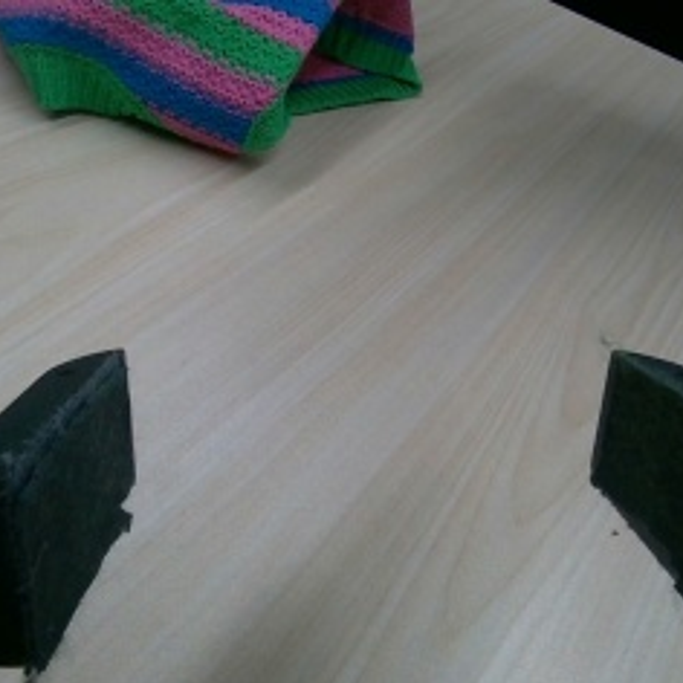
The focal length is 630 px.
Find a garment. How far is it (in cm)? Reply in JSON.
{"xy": [204, 59], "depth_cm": 23.4}
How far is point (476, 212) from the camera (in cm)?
26.5
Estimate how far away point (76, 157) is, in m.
0.24
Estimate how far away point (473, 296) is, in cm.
23.1
